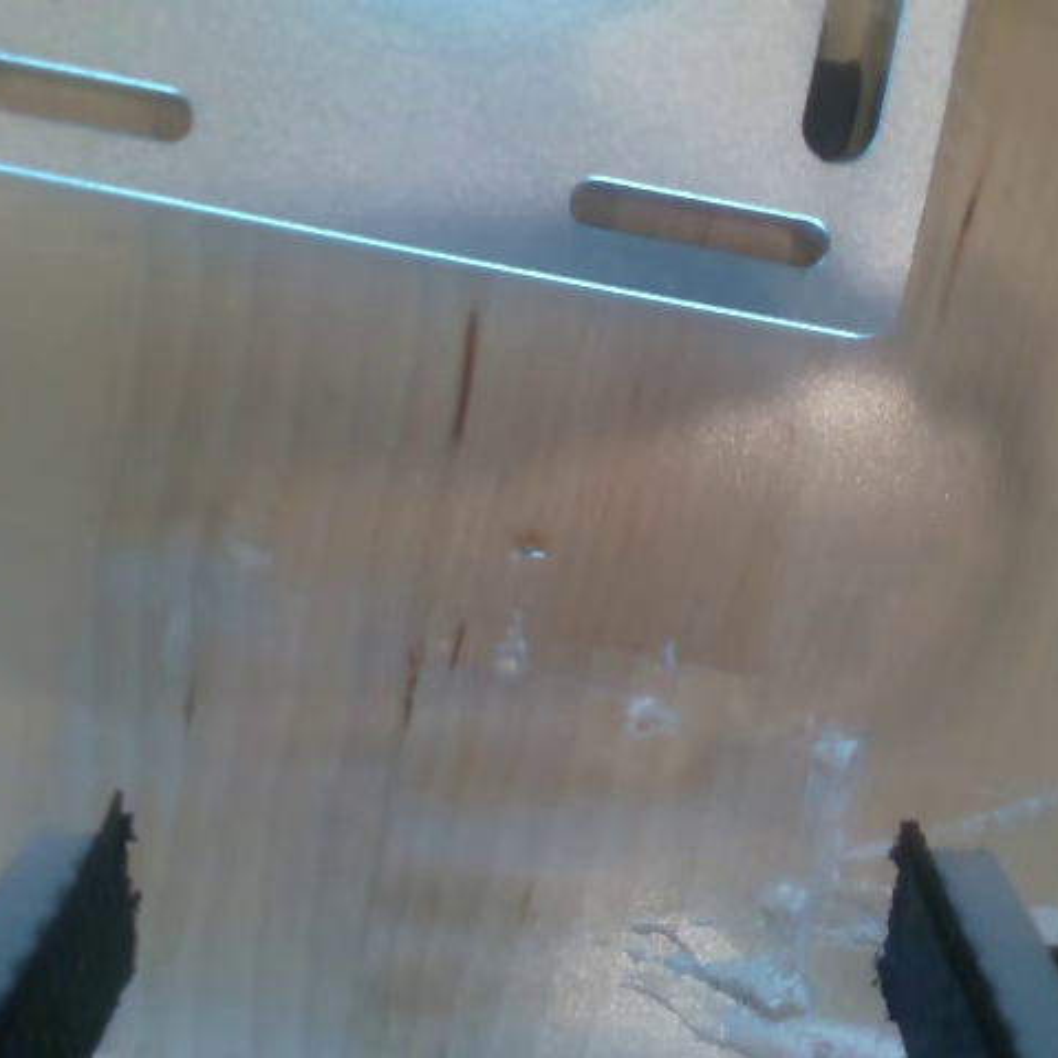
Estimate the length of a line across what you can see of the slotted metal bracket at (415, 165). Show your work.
True size ≈ 10.9 cm
Opposite edges: (12, 165), (931, 165)
Size in the image = 931 − 12 = 919 px
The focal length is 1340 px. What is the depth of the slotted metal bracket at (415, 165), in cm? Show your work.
Depth = focal length × true size ÷ size in the image = 1340 × 10.9 ÷ 919 = 15.9 cm
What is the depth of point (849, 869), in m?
0.18
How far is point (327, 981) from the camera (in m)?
0.18
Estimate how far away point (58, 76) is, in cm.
15.7
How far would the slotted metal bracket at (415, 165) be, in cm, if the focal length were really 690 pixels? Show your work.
Depth = focal length × true size ÷ size in the image = 690 × 10.9 ÷ 919 = 8.2 cm
